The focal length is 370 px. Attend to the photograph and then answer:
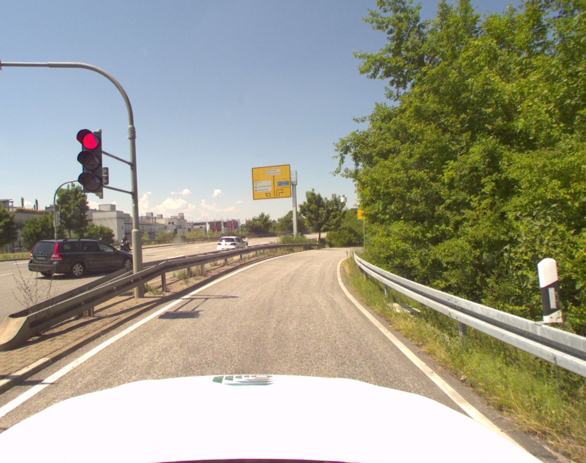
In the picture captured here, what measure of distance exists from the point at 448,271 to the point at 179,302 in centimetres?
588

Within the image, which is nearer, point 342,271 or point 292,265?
point 342,271

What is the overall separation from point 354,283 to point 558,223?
502cm

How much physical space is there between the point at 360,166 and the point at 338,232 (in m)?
43.6

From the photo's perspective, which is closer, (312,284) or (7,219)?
(312,284)

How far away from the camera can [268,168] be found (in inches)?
1564

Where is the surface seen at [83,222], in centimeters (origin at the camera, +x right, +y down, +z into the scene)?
(-2478, -99, 3993)

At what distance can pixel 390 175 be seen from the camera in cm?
994

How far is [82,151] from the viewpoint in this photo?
20.6 ft

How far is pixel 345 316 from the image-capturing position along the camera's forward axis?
292 inches

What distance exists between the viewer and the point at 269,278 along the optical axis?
13547 mm

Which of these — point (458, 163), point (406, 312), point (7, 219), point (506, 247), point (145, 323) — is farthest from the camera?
point (7, 219)

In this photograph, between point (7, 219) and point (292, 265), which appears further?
point (7, 219)

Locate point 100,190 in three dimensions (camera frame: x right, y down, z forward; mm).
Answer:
(-3630, -765, 6413)

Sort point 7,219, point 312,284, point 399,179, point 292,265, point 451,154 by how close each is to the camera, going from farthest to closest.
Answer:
1. point 7,219
2. point 292,265
3. point 312,284
4. point 399,179
5. point 451,154

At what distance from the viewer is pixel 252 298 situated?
9.18 m

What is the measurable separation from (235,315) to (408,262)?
610 cm

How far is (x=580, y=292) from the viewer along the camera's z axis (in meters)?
5.71

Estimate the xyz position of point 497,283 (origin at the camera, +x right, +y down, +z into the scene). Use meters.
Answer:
(3.51, 0.91, 7.10)

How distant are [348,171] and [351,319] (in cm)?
985

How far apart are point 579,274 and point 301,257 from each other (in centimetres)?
2199

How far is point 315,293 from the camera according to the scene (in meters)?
10.3

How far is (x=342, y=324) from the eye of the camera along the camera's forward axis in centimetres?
673
